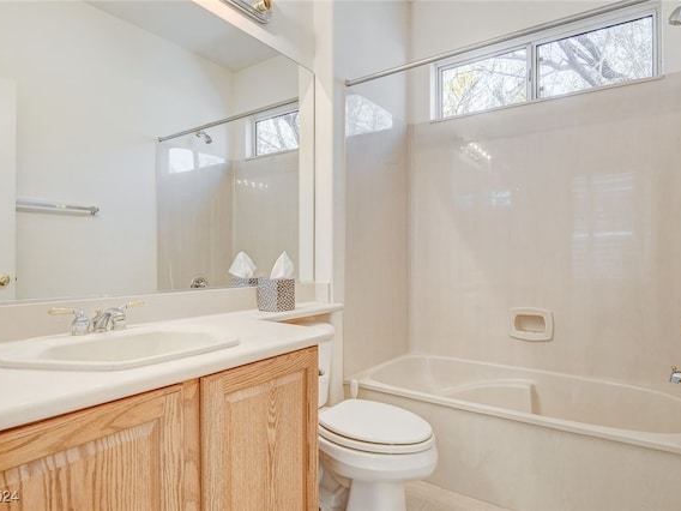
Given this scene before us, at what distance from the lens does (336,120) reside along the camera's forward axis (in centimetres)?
205

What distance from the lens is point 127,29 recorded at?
4.22 ft

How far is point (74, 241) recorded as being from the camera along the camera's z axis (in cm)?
115

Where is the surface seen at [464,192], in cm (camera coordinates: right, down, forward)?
(82, -42, 259)

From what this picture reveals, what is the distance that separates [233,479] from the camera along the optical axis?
89 centimetres

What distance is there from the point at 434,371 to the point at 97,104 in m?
2.30

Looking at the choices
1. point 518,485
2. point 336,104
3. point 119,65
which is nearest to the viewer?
point 119,65

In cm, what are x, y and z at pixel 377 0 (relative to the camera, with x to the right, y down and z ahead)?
(22, -156, 239)

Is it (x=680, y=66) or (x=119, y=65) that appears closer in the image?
(x=119, y=65)

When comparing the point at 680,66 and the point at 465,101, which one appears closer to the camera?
the point at 680,66

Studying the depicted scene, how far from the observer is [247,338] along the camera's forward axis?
1056mm

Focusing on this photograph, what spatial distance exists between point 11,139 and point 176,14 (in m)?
0.74

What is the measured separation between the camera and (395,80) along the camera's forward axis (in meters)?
2.60

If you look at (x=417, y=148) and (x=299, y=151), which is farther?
(x=417, y=148)

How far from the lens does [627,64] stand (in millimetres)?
2161

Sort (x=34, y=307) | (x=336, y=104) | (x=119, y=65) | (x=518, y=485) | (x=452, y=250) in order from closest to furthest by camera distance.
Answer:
(x=34, y=307)
(x=119, y=65)
(x=518, y=485)
(x=336, y=104)
(x=452, y=250)

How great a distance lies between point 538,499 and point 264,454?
52.8 inches

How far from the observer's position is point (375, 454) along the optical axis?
1.34 meters

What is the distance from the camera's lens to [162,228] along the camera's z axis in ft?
4.57

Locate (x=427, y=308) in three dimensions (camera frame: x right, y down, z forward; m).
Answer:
(0.60, 0.37, 2.70)

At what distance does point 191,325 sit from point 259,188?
31.5 inches

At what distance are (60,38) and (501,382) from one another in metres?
2.57

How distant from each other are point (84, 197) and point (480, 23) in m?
2.53
